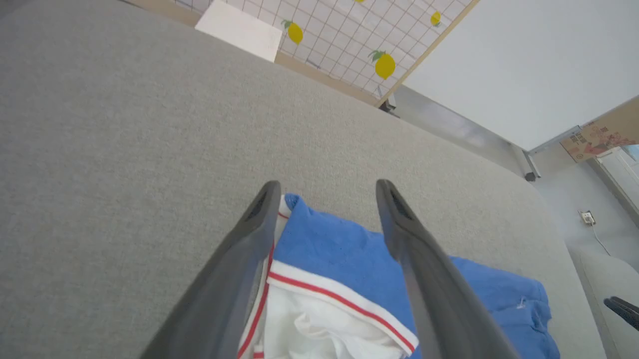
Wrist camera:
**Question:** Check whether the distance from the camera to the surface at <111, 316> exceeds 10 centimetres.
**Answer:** yes

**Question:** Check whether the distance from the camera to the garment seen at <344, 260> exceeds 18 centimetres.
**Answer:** yes

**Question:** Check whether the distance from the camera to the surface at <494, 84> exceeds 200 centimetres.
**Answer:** no

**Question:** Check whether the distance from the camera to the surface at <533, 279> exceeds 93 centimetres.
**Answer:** no

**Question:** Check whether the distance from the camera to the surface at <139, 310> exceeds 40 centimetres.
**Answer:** no

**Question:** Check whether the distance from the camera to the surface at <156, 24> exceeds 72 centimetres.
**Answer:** no

